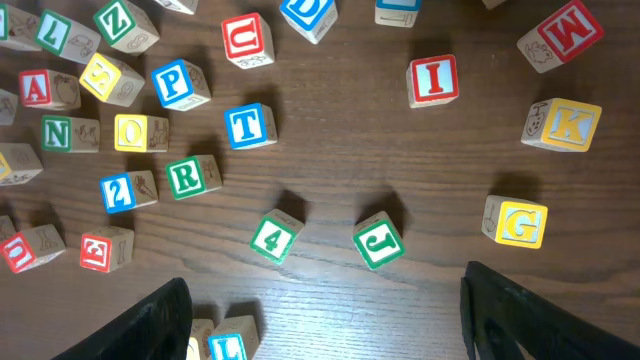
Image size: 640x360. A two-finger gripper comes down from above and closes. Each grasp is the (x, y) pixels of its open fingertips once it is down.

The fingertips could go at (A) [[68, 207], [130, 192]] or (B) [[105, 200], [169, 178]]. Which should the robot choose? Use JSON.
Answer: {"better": "B", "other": "finger_hits_object"}

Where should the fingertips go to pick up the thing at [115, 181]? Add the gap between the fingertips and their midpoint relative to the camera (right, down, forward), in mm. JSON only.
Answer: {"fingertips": [[128, 165], [146, 213]], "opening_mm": 46, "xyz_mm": [-162, 10, 293]}

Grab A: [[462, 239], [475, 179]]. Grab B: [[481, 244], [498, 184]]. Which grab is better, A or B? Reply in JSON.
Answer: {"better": "B", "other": "slips"}

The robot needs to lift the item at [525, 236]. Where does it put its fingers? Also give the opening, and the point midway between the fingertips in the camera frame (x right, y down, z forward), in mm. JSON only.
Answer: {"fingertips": [[454, 218], [561, 219]], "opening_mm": 76, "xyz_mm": [144, 31, 244]}

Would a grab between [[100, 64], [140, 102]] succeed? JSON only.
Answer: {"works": true}

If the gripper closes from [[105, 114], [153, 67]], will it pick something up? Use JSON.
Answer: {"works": true}

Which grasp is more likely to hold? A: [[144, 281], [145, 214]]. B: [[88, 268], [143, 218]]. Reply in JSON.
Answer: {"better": "B", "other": "misses"}

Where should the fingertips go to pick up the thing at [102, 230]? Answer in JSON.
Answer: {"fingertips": [[109, 213], [122, 276]]}

